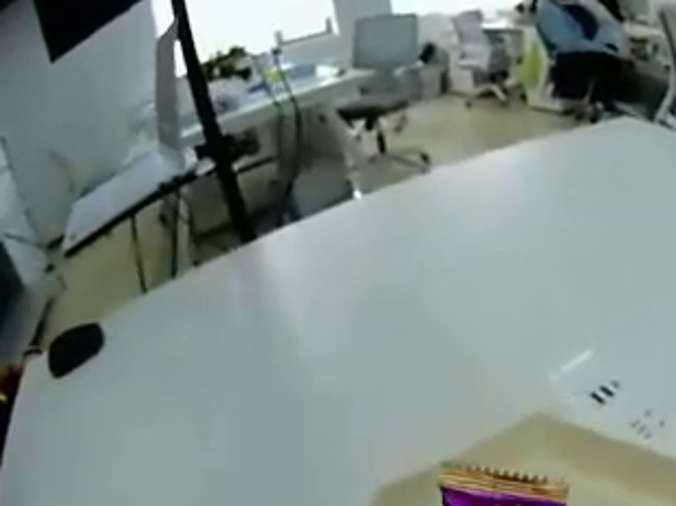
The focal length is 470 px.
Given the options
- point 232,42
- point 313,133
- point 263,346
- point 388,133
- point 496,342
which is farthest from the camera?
point 232,42

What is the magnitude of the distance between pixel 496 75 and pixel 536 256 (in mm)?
4181

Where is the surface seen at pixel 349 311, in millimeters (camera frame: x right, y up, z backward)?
(11, -57, -462)

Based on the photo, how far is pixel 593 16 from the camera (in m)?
2.10

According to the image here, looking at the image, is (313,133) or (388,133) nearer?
(313,133)

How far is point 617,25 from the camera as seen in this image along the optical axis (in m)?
2.14

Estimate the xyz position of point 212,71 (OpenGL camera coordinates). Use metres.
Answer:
(-0.787, 1.034, -2.513)

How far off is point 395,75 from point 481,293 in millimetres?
2239

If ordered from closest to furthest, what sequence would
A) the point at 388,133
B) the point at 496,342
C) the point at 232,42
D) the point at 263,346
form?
the point at 496,342
the point at 263,346
the point at 388,133
the point at 232,42

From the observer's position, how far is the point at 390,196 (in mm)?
679

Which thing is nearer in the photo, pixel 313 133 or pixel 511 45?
pixel 313 133

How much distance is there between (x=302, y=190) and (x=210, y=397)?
237.0cm

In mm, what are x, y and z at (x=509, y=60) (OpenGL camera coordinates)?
(1482, 1865, -3938)

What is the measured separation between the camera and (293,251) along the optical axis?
0.61 metres

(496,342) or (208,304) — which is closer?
(496,342)

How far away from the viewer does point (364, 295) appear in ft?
1.57

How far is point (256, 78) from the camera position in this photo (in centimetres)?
244.2

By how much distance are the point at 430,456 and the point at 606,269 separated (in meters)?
0.26

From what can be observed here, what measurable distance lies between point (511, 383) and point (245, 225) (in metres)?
0.74

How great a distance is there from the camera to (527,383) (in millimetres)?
314

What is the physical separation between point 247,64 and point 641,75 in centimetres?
211.1

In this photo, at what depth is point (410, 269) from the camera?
1.626ft

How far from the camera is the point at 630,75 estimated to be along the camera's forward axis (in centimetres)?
189.2
